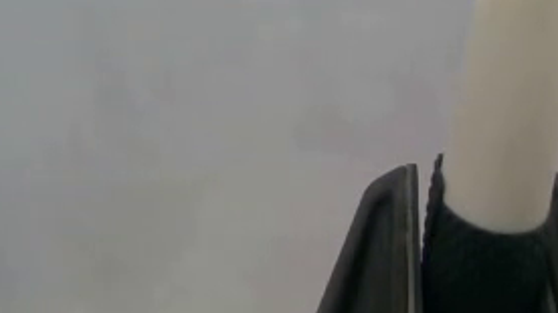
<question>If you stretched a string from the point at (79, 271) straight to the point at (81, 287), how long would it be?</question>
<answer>1.6 centimetres</answer>
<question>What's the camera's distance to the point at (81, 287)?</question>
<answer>60.1 centimetres</answer>
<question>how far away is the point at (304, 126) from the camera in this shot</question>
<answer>51.7 centimetres</answer>
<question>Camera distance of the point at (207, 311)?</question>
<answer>59.4 centimetres</answer>
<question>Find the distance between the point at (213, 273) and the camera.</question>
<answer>57.9 centimetres</answer>
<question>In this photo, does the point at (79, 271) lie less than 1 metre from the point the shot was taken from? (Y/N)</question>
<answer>Y</answer>
